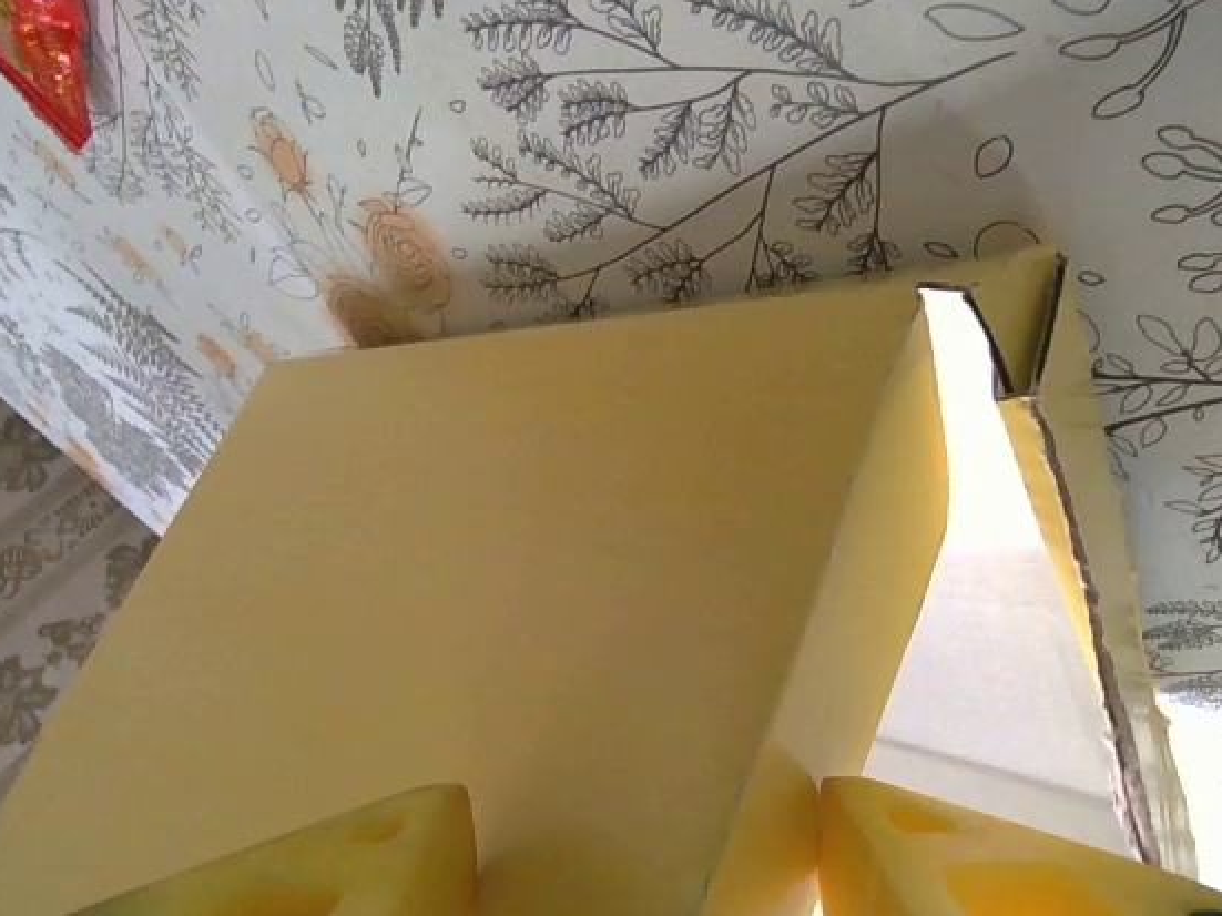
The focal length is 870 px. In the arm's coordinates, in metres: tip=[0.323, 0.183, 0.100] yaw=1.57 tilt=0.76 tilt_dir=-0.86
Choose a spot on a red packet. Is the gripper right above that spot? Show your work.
Red packet: pixel (18, 9)
Going straight down, the gripper lands at: (645, 821)
Error right in the picture ≈ -0.218 m
Error up in the picture ≈ 0.012 m
Picture right, in the arm's axes = (cos(yaw), sin(yaw)) = (cos(1.57), sin(1.57)) = (0.001, 1.000)
Picture up, in the arm's axes = (-sin(yaw), cos(yaw)) = (-1.000, 0.001)
Move = error right × picture right + error up × picture up = -0.218 × (0.001, 1.000) + 0.012 × (-1.000, 0.001) = (-0.012, -0.218) m
New position = tip + move = (0.323, 0.183) + (-0.012, -0.218) = (0.311, -0.035) m
Length of the move = √((-0.012)² + (-0.218)²) = 0.218 m
Lined up (within 0.02 m)? 0.218 ≥ 0.02, so no
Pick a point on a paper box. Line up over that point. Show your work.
Paper box: pixel (595, 575)
Going straight down, the gripper lands at: (645, 821)
Error right in the picture ≈ -0.024 m
Error up in the picture ≈ -0.002 m
Picture right, in the arm's axes = (cos(yaw), sin(yaw)) = (cos(1.57), sin(1.57)) = (0.001, 1.000)
Picture up, in the arm's axes = (-sin(yaw), cos(yaw)) = (-1.000, 0.001)
Move = error right × picture right + error up × picture up = -0.024 × (0.001, 1.000) + (-0.002) × (-1.000, 0.001) = (0.002, -0.024) m
New position = tip + move = (0.323, 0.183) + (0.002, -0.024) = (0.325, 0.159) m
Length of the move = √(0.002² + (-0.024)²) = 0.024 m
Already lined up (within 0.02 m)? 0.024 ≥ 0.02, so no
